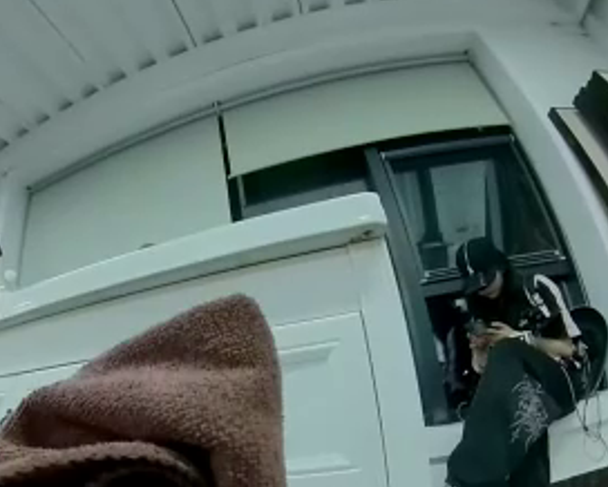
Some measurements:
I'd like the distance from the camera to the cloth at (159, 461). I'd estimate 4.6 cm.
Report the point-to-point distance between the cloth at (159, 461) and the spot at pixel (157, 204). It comes to 227.0 cm.
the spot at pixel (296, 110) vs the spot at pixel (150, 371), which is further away The farther one is the spot at pixel (296, 110).
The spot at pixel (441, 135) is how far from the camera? That's 205.8 cm.
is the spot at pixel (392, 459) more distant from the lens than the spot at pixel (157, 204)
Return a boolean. false
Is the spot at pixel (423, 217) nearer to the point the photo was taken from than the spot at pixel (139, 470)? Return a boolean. false
